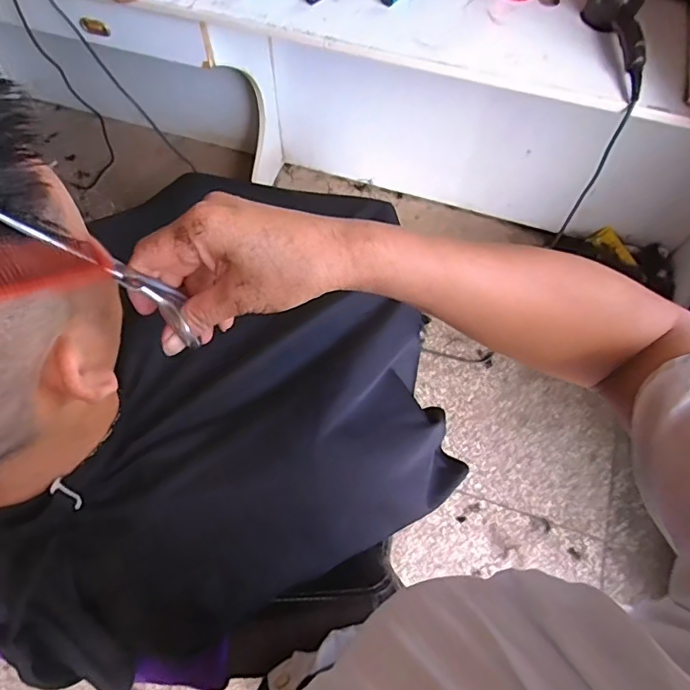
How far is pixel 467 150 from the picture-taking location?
149.3 cm

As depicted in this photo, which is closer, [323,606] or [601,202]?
[323,606]

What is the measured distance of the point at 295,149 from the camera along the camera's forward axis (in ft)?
5.426

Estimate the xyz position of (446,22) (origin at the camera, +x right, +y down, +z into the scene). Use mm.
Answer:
(194, -619, 955)

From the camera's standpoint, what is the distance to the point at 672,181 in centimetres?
125.6

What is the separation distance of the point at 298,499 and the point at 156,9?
3.341 ft

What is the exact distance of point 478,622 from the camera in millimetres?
246

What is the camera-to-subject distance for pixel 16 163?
0.241 meters

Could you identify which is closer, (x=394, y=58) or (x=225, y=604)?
(x=225, y=604)

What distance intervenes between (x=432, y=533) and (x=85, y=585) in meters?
1.056

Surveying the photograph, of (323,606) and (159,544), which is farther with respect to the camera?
(323,606)

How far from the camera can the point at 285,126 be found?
1.579 metres

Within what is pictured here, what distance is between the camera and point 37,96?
70.90 inches

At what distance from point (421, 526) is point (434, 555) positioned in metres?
0.072

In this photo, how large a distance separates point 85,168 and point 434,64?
1.322 m

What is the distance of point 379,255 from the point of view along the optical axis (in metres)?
0.269

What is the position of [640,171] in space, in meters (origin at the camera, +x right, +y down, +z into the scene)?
(0.743, -0.440, 1.287)

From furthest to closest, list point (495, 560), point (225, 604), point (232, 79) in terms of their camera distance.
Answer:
point (232, 79), point (495, 560), point (225, 604)

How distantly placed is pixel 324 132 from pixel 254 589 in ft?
4.754

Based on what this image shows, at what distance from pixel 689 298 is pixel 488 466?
2.416ft

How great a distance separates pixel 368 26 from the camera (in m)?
0.952

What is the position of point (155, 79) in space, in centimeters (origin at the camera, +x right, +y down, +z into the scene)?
(-58.2, -81.4, 150.7)

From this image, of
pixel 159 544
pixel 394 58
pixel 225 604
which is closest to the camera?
pixel 159 544
